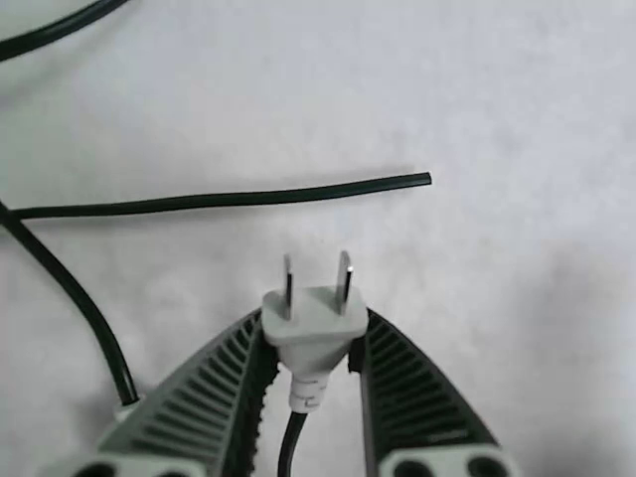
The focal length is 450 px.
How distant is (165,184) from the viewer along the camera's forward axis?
169 millimetres

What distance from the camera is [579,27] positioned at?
0.579 ft

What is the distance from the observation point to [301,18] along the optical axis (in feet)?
0.543

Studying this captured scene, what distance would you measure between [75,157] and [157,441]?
0.391ft

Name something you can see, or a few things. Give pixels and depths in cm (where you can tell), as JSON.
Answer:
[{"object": "thin black cord", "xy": [229, 196]}, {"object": "white plastic plug", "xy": [309, 315], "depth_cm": 12.0}, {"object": "white table", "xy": [517, 89], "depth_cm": 17.7}]

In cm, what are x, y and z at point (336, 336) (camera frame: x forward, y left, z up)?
(11.6, -0.7, -2.6)

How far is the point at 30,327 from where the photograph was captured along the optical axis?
0.161 m

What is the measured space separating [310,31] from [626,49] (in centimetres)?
12.7

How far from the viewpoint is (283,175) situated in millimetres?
174

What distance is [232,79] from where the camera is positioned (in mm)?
167

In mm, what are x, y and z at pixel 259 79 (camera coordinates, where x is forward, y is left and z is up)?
(168, 18, 57)

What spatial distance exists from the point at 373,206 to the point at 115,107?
0.103 metres

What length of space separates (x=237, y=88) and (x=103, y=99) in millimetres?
48

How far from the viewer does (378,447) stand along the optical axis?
0.084 m

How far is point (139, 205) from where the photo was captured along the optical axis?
0.540 feet
